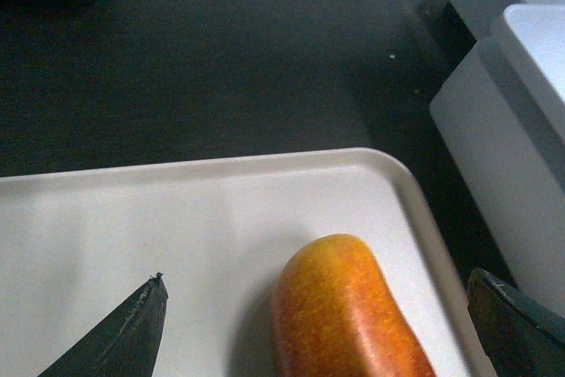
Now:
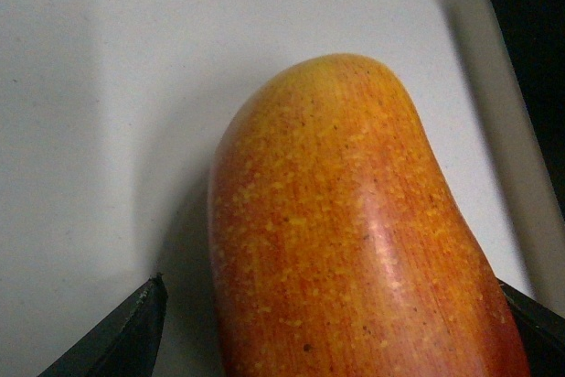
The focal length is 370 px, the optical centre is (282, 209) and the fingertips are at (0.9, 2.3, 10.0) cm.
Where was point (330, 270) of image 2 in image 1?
[342, 350]
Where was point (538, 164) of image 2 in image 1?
[455, 277]
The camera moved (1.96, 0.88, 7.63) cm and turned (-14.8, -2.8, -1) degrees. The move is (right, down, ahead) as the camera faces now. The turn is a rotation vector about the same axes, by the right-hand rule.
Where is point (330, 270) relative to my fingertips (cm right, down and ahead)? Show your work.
Same point in image 1: (342, 350)
Lens distortion: small, but there's too little parallax to triangulate reliably
Estimated depth ≈ 6.1 cm
Right of the camera = (x − centre x) × depth ÷ focal length = (330 − 282) × 6.1 ÷ 370 = 0.8 cm
Down from the camera = (y − centre y) × depth ÷ focal length = (270 − 209) × 6.1 ÷ 370 = 1.0 cm
Offset = (right, down, depth) − fingertips = (0.8, 1.0, 6.1) − (0.9, 2.3, 10.0) = (-0.1, -1.3, -3.9) cm
Between the fingers? no
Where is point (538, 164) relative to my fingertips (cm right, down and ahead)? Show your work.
Same point in image 1: (455, 277)
Lens distortion: small
Corrected for the turn = (455, 277) rotated by (14.8, 2.8, 1) degrees = (474, 184)
Disparity in x = 474 − 538 = -64 px
Pixels from centre = 474 − 282 = 192 px
Depth = (focal length × move right − pixels from centre × move ahead) ÷ disparity = (370 × 1.96 − 192 × 7.63) ÷ (-64) = (725.2 − 1464.96) ÷ (-64) = -739.76 ÷ (-64) = 11.6 cm
Right of the camera = (x − centre x) × depth ÷ focal length = (538 − 282) × 11.6 ÷ 370 = 8.0 cm
Down from the camera = (y − centre y) × depth ÷ focal length = (164 − 209) × 11.6 ÷ 370 = -1.4 cm
Offset = (right, down, depth) − fingertips = (8.0, -1.4, 11.6) − (0.9, 2.3, 10.0) = (7.1, -3.7, 1.6) cm
Between the fingers? no
